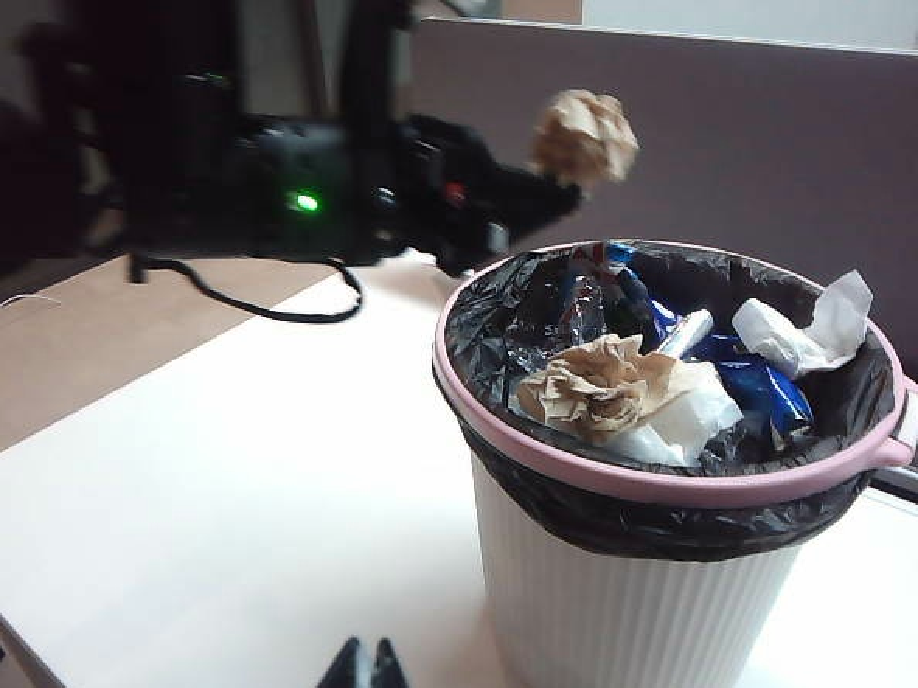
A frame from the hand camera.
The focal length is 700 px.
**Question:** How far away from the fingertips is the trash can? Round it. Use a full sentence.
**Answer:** Distance from the claw tips to the trash can is estimated at 0.34 m.

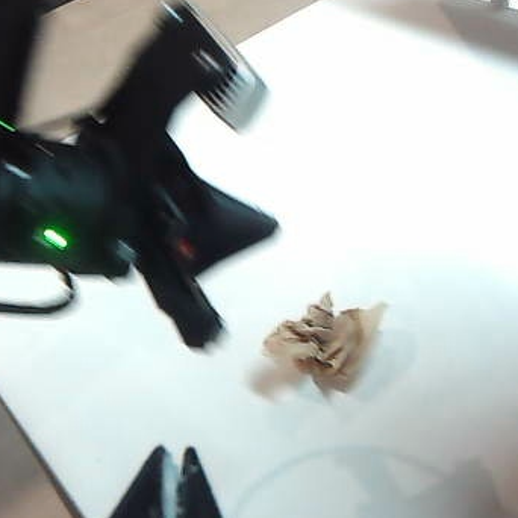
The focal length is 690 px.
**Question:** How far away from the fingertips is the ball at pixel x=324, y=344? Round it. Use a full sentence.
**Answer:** Distance from the claw tips to the ball at pixel x=324, y=344 is estimated at 0.39 m.

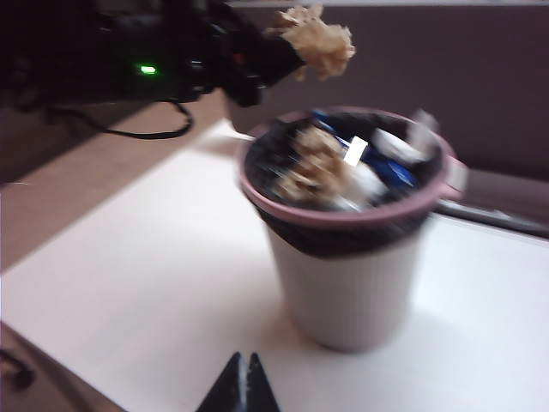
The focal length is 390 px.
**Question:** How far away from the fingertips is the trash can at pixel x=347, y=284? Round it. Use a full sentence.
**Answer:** Distance from the claw tips to the trash can at pixel x=347, y=284 is estimated at 0.37 m.

